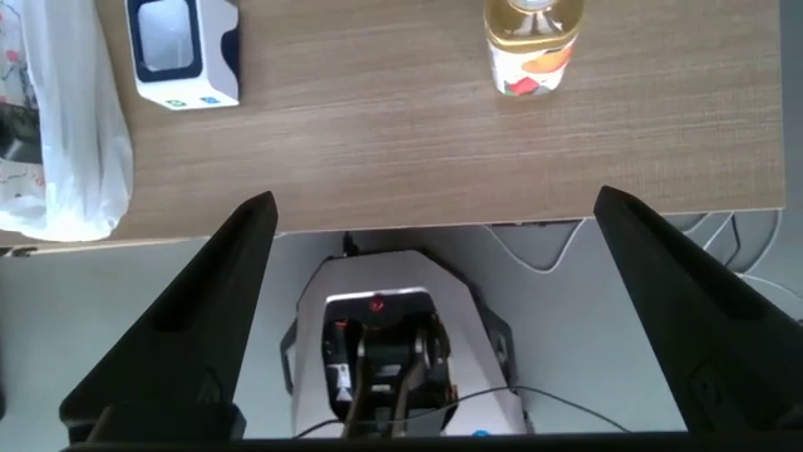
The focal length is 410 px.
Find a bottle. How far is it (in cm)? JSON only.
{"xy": [531, 25], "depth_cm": 24.0}
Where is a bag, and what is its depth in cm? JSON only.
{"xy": [68, 187], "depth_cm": 44.0}
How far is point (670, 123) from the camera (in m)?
0.357
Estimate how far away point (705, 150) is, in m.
0.351
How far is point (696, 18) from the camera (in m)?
0.348
